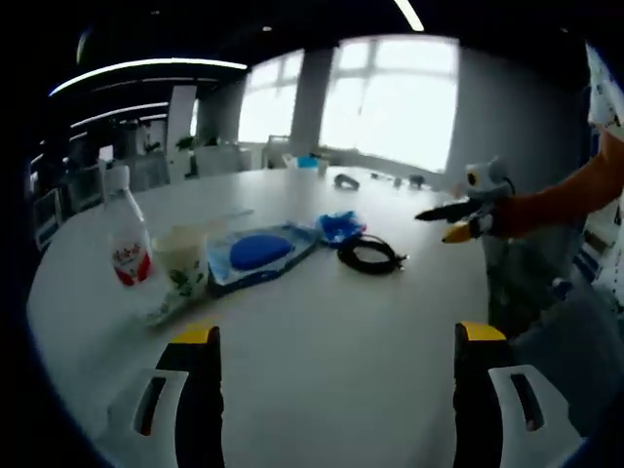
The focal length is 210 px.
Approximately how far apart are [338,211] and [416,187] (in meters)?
1.022

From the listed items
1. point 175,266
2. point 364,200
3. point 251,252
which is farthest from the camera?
point 364,200

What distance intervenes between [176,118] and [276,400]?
595.4 centimetres

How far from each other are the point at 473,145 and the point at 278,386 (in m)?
2.335

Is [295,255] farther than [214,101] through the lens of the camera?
No

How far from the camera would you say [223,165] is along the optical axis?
138.8cm

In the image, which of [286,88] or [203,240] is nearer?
[203,240]

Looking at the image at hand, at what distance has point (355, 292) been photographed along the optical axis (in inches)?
11.58

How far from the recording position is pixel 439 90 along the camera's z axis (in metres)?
1.600

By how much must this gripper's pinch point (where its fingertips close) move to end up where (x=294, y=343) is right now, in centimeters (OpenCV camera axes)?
(-3.7, 5.9, 7.5)

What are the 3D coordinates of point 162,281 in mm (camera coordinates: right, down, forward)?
(-257, 62, 231)

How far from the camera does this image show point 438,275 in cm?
36.1

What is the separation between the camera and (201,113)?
4193 millimetres

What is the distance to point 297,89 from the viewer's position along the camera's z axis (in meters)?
2.620

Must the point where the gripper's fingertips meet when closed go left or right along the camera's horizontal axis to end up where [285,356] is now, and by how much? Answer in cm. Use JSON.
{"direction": "left", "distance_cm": 4.5}

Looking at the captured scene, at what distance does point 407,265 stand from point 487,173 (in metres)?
0.233

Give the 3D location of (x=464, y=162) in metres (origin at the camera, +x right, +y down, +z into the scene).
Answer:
(1.365, -0.806, 1.707)

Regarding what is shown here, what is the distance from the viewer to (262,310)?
0.235 m

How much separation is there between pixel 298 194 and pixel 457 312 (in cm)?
62.2

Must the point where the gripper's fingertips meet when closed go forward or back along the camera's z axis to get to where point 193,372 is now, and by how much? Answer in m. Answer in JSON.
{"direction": "back", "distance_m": 0.071}

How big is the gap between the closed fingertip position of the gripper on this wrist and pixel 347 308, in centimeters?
14.4

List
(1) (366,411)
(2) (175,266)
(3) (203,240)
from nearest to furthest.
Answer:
(1) (366,411) → (2) (175,266) → (3) (203,240)

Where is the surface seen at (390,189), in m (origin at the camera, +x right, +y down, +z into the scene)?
(0.322, -0.281, 1.088)

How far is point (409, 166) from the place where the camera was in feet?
6.871

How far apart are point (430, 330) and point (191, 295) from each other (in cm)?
31.1

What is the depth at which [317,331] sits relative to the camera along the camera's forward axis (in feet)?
0.725

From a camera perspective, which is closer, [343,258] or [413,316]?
[413,316]
